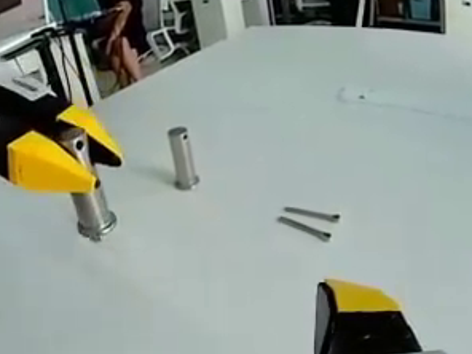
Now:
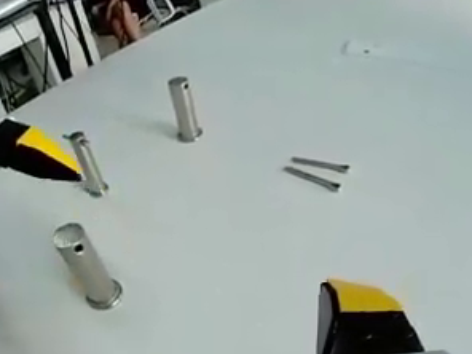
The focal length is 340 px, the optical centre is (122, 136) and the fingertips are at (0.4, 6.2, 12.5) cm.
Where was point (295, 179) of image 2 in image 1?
[289, 229]
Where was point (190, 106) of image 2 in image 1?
[188, 154]
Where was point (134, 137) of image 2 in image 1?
[133, 182]
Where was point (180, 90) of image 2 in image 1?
[179, 140]
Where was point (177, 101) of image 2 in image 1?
[176, 150]
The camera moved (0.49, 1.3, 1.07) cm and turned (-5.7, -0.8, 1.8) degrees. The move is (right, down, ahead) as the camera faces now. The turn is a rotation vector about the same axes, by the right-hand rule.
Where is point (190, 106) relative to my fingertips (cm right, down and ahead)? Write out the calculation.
In image 1: (188, 154)
Lens distortion: too large to triangulate
Depth by eye ≈ 32.4 cm
Right of the camera = (x − centre x) × depth / focal length = (190 − 122) × 32.4 / 340 = 6.5 cm
Down from the camera = (y − centre y) × depth / focal length = (106 − 136) × 32.4 / 340 = -2.9 cm
Offset = (right, down, depth) − fingertips = (6.5, -2.9, 32.4) − (0.4, 6.2, 12.5) = (6.1, -9.1, 19.9) cm
Would closing now pinch that exact spot? no
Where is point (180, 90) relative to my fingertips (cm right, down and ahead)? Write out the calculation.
In image 1: (179, 140)
Lens distortion: too large to triangulate
Depth by eye ≈ 31.4 cm
Right of the camera ≈ 5.4 cm
Down from the camera ≈ -4.4 cm
Offset = (right, down, depth) − fingertips = (5.4, -4.4, 31.4) − (0.4, 6.2, 12.5) = (5.0, -10.6, 18.9) cm
Would closing now pinch that exact spot? no
